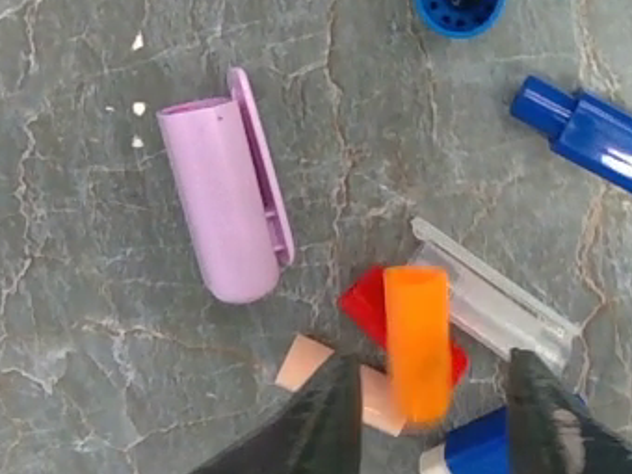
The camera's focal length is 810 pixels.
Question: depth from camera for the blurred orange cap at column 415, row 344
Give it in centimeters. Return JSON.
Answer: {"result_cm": 15}

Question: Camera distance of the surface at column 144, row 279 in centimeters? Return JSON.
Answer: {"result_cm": 19}

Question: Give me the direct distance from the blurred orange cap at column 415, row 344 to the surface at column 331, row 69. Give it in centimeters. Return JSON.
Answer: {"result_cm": 6}

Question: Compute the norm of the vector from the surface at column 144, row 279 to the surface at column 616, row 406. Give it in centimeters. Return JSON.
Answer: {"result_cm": 11}

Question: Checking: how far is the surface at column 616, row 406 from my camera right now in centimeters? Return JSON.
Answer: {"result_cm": 18}

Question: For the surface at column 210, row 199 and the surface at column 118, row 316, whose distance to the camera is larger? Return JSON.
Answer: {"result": "surface at column 118, row 316"}

